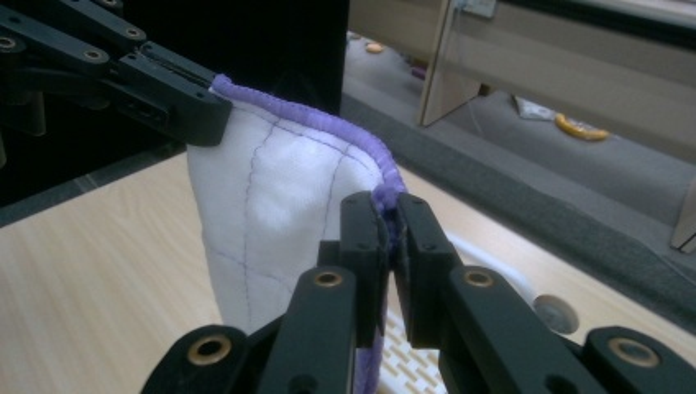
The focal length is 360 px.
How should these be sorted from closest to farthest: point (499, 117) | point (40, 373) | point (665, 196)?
point (40, 373)
point (665, 196)
point (499, 117)

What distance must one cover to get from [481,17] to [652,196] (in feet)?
3.592

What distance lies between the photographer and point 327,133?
119mm

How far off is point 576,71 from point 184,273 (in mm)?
1472

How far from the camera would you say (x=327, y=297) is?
0.210 feet

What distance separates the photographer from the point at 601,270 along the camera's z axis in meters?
1.248

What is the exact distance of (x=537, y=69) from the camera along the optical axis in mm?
1396

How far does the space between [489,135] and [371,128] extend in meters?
0.618

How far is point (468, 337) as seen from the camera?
6.0 centimetres

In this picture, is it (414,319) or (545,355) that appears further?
(414,319)

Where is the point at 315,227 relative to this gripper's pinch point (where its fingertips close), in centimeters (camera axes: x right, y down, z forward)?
(-2.0, 0.5, 1.9)

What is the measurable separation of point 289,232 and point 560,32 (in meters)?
1.515

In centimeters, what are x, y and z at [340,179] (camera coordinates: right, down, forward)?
(-0.2, -0.6, 11.6)

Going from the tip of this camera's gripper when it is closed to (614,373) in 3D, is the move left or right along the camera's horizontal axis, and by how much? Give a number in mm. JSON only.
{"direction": "right", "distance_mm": 28}

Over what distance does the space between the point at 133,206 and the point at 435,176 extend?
1.300 metres

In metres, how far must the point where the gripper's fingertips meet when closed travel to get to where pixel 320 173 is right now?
0.024

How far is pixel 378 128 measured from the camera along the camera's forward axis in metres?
1.848

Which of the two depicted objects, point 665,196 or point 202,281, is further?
point 665,196

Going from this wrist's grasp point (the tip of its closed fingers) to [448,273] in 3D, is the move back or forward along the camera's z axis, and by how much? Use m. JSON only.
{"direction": "back", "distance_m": 0.040}

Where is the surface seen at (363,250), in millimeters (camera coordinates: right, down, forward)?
(4, 12, 77)

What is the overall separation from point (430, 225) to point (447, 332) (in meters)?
0.025

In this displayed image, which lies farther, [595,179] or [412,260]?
[595,179]

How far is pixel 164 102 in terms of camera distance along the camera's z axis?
0.134 meters

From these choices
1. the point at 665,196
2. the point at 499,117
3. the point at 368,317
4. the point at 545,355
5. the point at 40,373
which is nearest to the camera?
the point at 545,355

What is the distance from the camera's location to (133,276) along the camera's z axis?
0.401m

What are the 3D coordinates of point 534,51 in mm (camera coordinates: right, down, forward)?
(724, -562, 1373)

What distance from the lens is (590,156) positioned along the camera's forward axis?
1.775 meters
